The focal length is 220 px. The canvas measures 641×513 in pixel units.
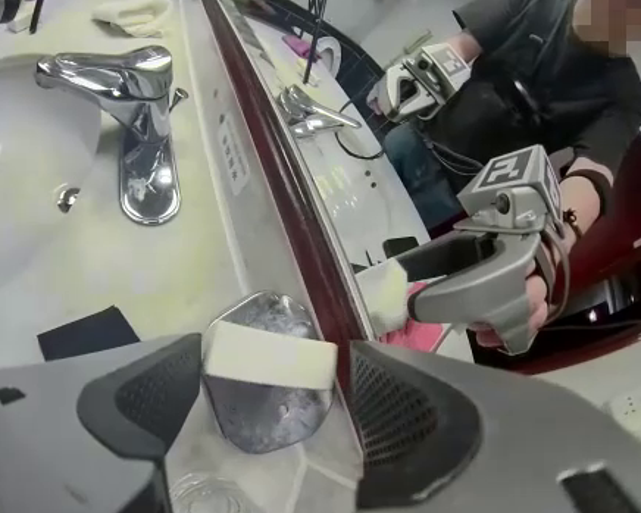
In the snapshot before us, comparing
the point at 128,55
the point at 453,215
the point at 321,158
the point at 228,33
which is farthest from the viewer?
the point at 453,215

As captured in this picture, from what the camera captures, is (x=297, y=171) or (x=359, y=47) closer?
(x=297, y=171)

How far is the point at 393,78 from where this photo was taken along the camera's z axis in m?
0.29

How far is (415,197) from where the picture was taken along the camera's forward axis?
0.74 m

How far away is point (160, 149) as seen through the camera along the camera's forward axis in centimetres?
20.6

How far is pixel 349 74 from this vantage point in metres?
1.48

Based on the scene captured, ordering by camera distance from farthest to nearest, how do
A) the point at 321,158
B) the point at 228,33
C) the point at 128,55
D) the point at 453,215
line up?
the point at 453,215, the point at 321,158, the point at 228,33, the point at 128,55

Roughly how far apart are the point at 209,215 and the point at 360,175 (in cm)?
39.6

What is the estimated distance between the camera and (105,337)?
11.3 centimetres

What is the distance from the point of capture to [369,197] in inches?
19.79

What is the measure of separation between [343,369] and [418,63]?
0.44 metres

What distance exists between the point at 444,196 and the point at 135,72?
806 millimetres

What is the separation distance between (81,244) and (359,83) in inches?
78.15

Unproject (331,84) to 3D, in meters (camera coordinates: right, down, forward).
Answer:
(0.067, -0.640, 0.694)

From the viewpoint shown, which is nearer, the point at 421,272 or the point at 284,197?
the point at 284,197

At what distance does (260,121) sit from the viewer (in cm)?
17.0

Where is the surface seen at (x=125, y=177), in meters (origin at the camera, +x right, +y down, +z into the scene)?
(-0.211, -0.083, 0.173)

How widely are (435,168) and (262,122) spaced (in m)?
0.68

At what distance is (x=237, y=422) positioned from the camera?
0.12m

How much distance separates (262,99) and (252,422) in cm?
25.8

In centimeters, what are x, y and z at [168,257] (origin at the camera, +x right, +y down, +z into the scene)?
(-15.1, 0.5, 18.9)

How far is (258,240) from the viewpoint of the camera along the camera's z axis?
201 mm

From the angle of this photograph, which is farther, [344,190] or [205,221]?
[344,190]
